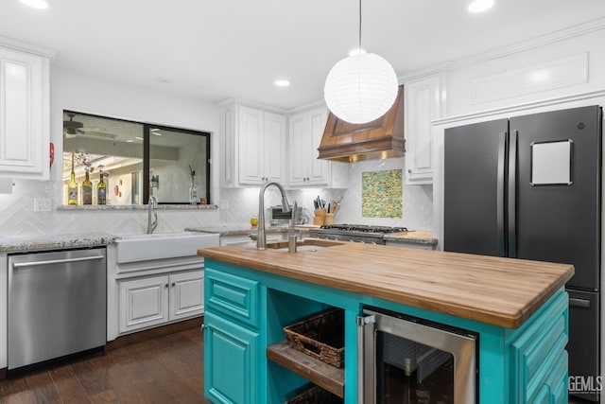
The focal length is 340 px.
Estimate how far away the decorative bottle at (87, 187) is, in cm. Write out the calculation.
Edges: (86, 169), (87, 205)
Physical size ≈ 35.9 cm
Apparent size = √((87 - 86)² + (205 - 169)²) = 36 px
Depth = focal length · physical size / apparent size = 340 · 35.9 / 36 = 339.1 cm
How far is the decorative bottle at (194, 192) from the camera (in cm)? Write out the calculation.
Edges: (193, 180), (194, 205)
Physical size ≈ 30.5 cm
Apparent size = √((194 - 193)² + (205 - 180)²) = 25 px
Depth = focal length · physical size / apparent size = 340 · 30.5 / 25 = 414.8 cm
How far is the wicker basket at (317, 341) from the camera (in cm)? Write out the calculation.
Edges: (283, 331), (344, 331)
Physical size ≈ 30.4 cm
Apparent size = 344 - 283 = 61 px
Depth = focal length · physical size / apparent size = 340 · 30.4 / 61 = 169.4 cm
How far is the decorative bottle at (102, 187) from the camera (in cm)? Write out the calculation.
Edges: (101, 171), (101, 205)
Physical size ≈ 35.5 cm
Apparent size = 205 - 171 = 34 px
Depth = focal length · physical size / apparent size = 340 · 35.5 / 34 = 355.0 cm
